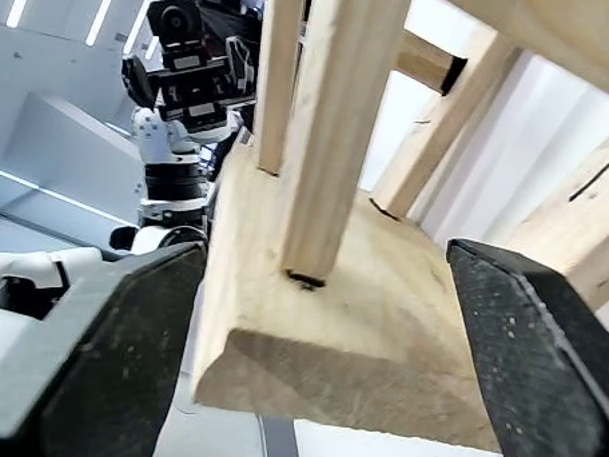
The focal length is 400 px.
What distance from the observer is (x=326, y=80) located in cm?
8.7

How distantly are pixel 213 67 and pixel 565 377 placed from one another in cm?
35.3

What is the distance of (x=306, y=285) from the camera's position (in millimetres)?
115

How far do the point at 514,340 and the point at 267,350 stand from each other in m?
0.053

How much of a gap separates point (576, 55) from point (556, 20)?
0.013 meters

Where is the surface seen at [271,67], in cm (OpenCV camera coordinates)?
(-1.7, -8.3, 20.9)

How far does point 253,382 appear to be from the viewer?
0.321 ft

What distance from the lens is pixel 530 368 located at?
63 mm

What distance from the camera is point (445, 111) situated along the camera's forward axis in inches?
10.38

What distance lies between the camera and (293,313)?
4.03 inches

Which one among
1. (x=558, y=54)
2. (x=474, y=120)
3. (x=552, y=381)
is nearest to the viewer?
(x=552, y=381)

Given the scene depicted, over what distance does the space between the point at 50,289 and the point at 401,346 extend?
14.49 inches

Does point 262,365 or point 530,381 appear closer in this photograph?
point 530,381

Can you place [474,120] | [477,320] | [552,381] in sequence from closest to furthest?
[552,381], [477,320], [474,120]

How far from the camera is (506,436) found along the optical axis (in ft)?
0.232

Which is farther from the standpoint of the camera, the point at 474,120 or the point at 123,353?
the point at 474,120

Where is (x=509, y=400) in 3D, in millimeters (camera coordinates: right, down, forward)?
(36, 30, 70)

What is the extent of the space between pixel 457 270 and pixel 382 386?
0.037m

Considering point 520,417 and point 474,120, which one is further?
point 474,120

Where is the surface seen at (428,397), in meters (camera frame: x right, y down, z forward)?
(0.033, 0.045, 0.107)

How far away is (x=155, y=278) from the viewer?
76 mm

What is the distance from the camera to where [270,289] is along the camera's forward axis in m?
0.107

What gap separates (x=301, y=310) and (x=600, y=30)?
0.391 ft
